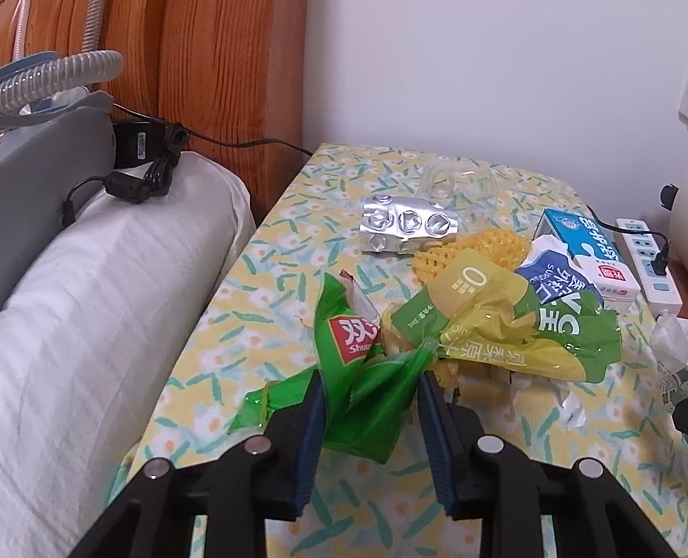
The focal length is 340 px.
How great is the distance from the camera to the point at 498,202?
355mm

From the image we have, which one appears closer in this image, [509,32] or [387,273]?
[387,273]

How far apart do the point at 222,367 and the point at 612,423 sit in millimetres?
250

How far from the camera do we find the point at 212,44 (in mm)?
275

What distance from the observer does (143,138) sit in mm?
291

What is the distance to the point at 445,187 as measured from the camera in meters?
0.37

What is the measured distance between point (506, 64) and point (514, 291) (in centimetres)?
40.8

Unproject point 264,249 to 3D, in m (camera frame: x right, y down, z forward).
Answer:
(-0.064, -0.024, 0.266)

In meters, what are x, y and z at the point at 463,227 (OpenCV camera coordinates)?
(0.114, -0.051, 0.308)

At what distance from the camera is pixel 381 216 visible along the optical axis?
0.25m

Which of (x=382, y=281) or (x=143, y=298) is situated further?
(x=382, y=281)

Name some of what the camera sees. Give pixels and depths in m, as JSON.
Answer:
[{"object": "foil blister sheet", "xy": [408, 229], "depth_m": 0.243}, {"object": "yellow-green wrapper", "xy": [510, 330], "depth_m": 0.140}, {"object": "green snack wrapper", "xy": [356, 379], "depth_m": 0.122}, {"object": "flowered table", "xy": [378, 522], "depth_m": 0.123}, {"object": "blue-white wrapper", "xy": [559, 281], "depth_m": 0.162}, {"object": "wooden headboard", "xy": [203, 56], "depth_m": 0.282}]

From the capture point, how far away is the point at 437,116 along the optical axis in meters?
0.44

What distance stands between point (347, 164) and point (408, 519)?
373mm

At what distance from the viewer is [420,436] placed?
0.515 feet

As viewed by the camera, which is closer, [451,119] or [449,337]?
[449,337]

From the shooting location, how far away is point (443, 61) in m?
0.39

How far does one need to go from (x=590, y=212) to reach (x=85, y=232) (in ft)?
1.84
